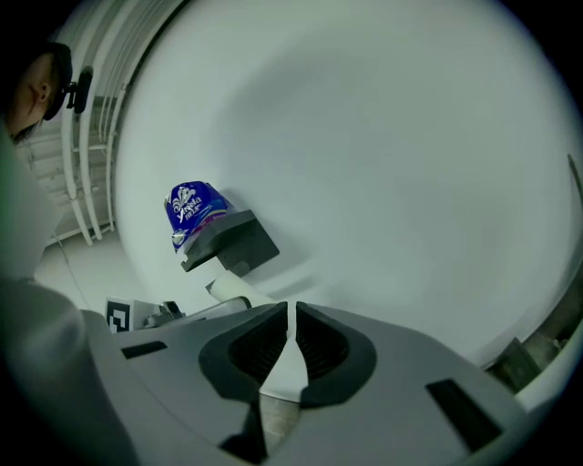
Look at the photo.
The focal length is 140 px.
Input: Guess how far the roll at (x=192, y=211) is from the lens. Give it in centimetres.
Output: About 18.6 centimetres
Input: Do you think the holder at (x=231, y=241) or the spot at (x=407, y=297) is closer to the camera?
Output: The spot at (x=407, y=297)
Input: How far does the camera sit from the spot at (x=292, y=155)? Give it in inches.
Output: About 7.5 inches
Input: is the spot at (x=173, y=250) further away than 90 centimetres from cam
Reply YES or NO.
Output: NO
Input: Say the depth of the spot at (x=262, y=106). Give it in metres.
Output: About 0.179 metres
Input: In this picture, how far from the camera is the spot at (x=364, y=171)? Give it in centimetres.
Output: About 16.4 centimetres
